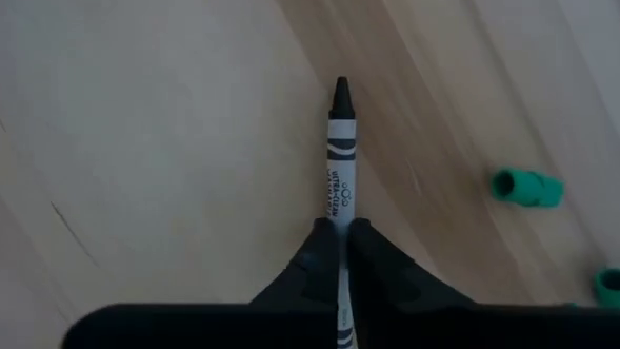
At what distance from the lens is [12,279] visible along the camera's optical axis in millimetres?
117

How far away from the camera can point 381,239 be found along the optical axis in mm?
88

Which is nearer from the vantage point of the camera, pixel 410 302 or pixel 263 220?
pixel 410 302

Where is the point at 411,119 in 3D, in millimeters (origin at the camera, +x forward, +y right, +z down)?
(106, 31, -17)

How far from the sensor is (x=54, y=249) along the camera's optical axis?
115 mm

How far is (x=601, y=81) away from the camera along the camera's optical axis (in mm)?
103

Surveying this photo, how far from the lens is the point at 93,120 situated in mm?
109

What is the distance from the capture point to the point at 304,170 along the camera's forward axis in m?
0.109

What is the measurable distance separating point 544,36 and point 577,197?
51 mm

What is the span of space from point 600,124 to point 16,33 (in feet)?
0.603

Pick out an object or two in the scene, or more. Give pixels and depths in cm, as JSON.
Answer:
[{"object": "grey-white crayon", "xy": [340, 150], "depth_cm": 9.8}]

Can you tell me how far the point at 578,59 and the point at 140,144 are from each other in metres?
0.138

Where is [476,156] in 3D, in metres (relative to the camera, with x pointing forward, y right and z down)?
(0.107, 0.052, -0.006)

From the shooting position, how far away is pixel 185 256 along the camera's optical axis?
11.4 centimetres

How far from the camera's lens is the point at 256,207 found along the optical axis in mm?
111

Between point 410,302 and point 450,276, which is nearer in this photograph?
point 410,302

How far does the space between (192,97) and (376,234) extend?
6.9cm
